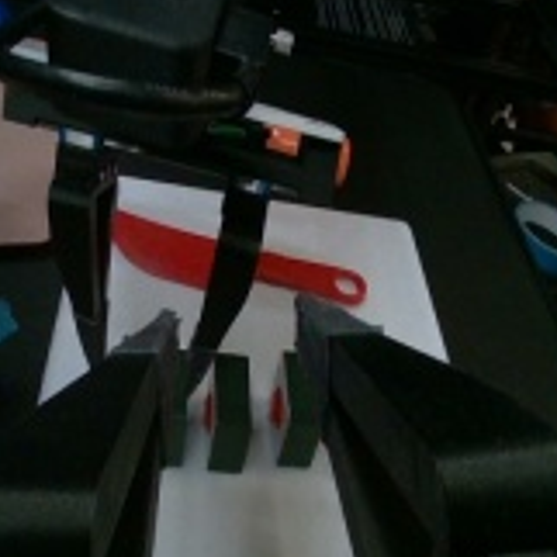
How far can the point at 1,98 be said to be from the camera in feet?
1.474

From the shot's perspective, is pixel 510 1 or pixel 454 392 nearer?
pixel 454 392

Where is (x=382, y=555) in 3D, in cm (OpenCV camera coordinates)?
(2.0, 4.0, 10.8)

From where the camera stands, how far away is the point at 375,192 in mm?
504

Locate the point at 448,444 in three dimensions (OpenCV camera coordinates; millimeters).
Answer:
(24, 17, 79)

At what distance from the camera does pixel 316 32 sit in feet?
2.066

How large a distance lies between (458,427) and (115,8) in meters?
0.123

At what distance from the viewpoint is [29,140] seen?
42.9cm

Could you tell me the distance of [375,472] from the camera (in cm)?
11.7

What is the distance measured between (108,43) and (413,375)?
0.350ft

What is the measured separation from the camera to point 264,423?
1.108ft

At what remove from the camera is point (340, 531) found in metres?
0.312

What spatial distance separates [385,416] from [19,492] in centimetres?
5.7

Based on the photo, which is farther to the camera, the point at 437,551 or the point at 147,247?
the point at 147,247

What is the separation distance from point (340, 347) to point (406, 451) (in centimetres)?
3.0

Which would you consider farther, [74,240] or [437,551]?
[74,240]

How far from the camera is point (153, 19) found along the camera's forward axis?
0.149 meters

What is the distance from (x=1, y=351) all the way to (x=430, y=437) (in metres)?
0.309

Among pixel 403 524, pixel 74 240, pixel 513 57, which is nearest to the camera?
pixel 403 524

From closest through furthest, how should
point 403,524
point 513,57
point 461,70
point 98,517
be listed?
point 98,517, point 403,524, point 461,70, point 513,57

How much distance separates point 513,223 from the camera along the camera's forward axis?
53.1cm

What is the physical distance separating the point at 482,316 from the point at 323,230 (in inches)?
5.33

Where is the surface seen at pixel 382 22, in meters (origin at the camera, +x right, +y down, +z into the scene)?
(0.139, -0.259, 0.728)
